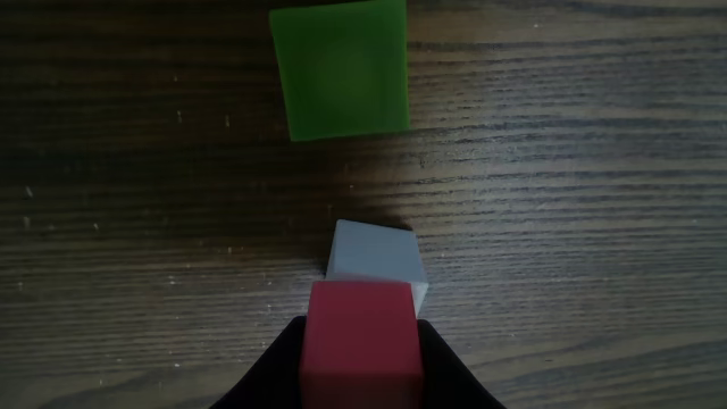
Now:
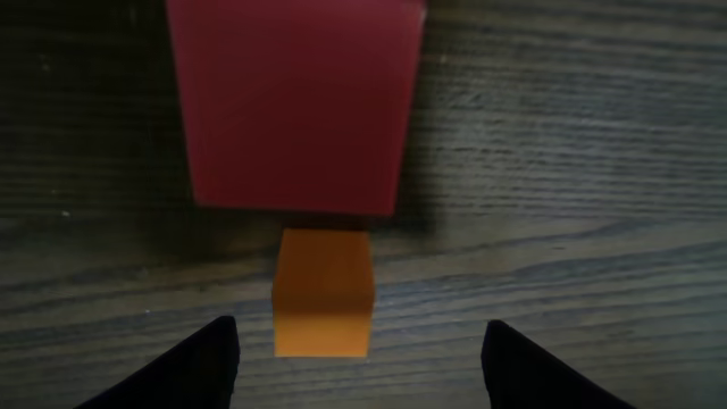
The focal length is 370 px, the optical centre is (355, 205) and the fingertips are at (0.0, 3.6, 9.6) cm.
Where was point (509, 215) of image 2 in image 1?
[503, 341]
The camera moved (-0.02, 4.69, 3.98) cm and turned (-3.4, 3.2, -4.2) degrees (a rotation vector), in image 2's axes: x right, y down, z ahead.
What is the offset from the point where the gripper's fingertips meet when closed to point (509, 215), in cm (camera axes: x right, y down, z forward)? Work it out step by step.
In image 1: (503, 341)
Lens distortion: small
Corrected for the turn = (503, 341) rotated by (3.4, -3.2, 4.2) degrees = (468, 323)
Shift in y = 323 - 215 = 108 px
Pixels from centre = 323 - 205 = 118 px
Depth = (focal length * move down - pixels from centre * move ahead) / shift = (370 * 4.69 - 118 * 3.98) / 108 = (1735.3 - 469.64) / 108 = 1265.66 / 108 = 11.7 cm
Right of the camera = (x - centre x) * depth / focal length = (509 - 355) * 11.7 / 370 = 4.9 cm
Down from the camera = (y - centre y) * depth / focal length = (215 - 205) * 11.7 / 370 = 0.3 cm
Offset = (right, down, depth) - fingertips = (4.9, 0.3, 11.7) - (0.0, 3.6, 9.6) = (4.9, -3.3, 2.1) cm
Between the fingers? no
